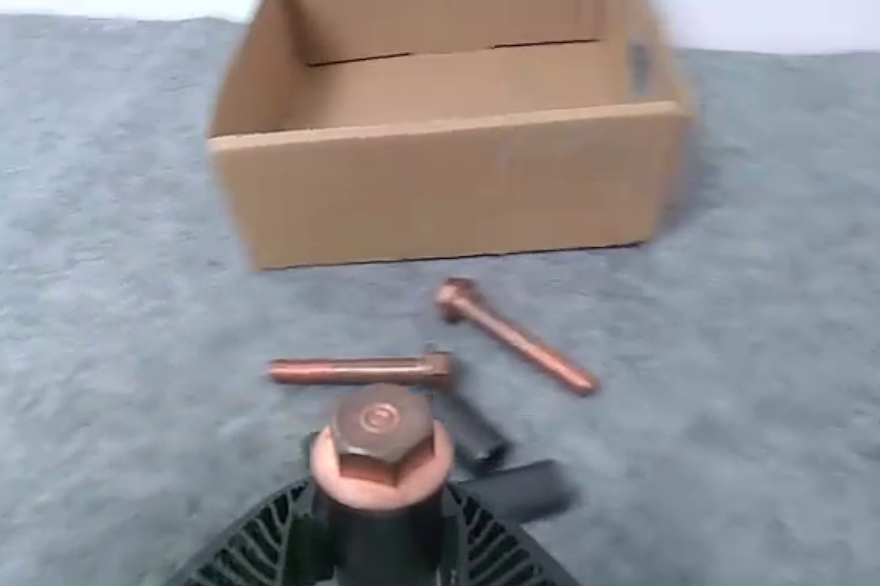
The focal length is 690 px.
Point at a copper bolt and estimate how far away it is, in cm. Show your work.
Pixel: (461, 301)
Edges: (441, 287), (578, 394)
Span in pixels = √((578 - 441)² + (394 - 287)²) = 174 px
True span ≈ 7.1 cm
Distance = focal length · true span / span in pixels = 690 · 7.1 / 174 = 28.2 cm
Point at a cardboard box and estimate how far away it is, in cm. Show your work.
Pixel: (386, 130)
Edges: (210, 134), (683, 134)
Span in pixels = 683 - 210 = 473 px
True span ≈ 19.3 cm
Distance = focal length · true span / span in pixels = 690 · 19.3 / 473 = 28.2 cm
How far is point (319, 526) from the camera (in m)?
0.12
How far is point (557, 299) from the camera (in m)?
0.30
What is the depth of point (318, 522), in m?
0.12
